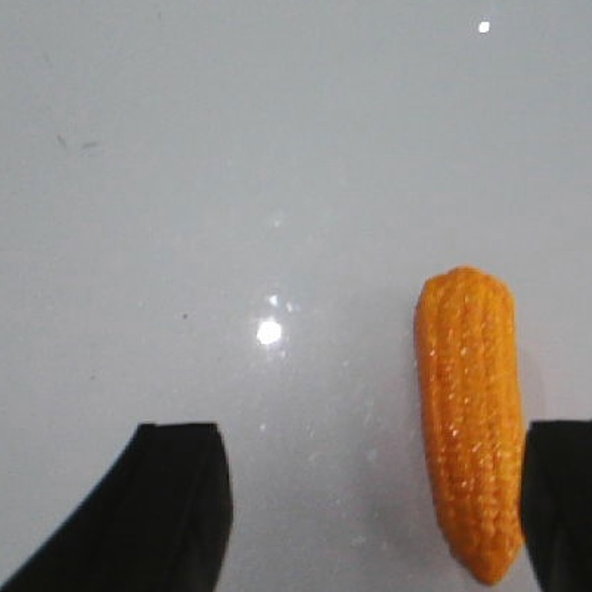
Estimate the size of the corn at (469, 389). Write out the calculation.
True span: about 13.3 cm
Opposite edges: (459, 267), (486, 584)
Apparent span = sqrt((486 - 459)^2 + (584 - 267)^2) = 318 px
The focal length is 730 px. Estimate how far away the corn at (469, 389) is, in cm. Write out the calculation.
Depth = focal length * true span / apparent span = 730 * 13.3 / 318 = 30.5 cm
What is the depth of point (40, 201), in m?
0.44
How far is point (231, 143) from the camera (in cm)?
45.5
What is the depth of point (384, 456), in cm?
33.0
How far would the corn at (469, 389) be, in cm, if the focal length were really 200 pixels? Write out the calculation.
Depth = focal length * true span / apparent span = 200 * 13.3 / 318 = 8.4 cm
